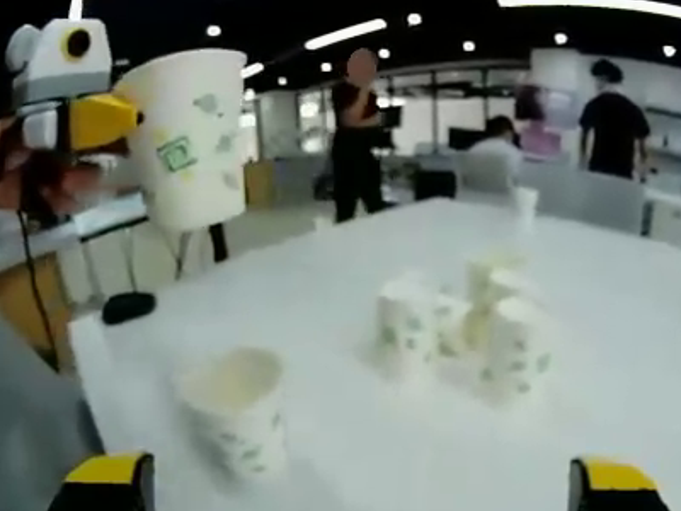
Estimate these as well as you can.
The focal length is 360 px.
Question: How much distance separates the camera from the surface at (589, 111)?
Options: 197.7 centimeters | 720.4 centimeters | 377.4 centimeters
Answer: 197.7 centimeters

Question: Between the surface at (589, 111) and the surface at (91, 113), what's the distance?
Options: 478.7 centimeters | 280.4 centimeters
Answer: 280.4 centimeters

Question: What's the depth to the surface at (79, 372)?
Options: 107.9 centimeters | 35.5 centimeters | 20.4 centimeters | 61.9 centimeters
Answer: 35.5 centimeters

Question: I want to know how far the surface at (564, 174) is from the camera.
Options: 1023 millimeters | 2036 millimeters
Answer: 1023 millimeters

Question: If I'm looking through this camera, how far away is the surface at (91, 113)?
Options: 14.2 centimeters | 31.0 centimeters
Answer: 14.2 centimeters

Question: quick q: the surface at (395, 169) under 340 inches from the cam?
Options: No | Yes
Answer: Yes

